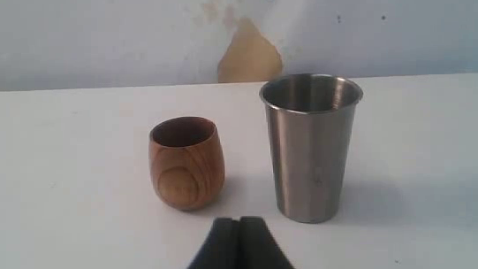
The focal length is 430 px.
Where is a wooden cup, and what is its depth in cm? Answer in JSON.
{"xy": [185, 151], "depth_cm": 37.8}
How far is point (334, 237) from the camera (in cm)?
37.8
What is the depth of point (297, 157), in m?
0.362
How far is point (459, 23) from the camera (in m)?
0.677
